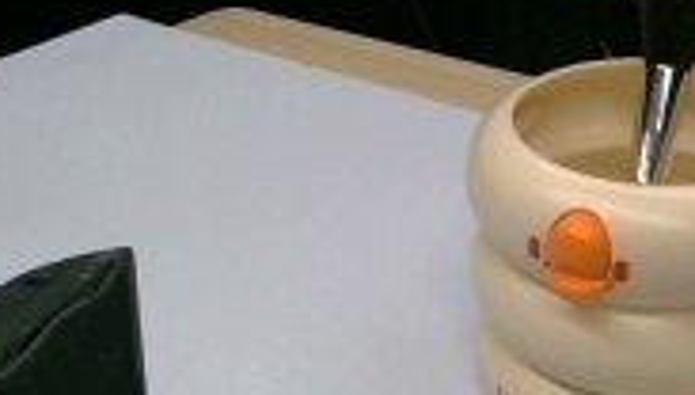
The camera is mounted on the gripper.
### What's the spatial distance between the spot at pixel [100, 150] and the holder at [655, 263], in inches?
13.9 inches.

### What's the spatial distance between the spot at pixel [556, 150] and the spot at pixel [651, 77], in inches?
1.5 inches.

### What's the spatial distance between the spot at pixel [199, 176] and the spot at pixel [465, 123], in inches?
5.6 inches.

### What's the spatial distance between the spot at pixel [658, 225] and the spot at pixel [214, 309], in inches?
7.8 inches.

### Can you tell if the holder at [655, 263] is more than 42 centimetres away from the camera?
Nope.

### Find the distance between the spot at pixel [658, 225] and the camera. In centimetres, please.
18.7 centimetres.

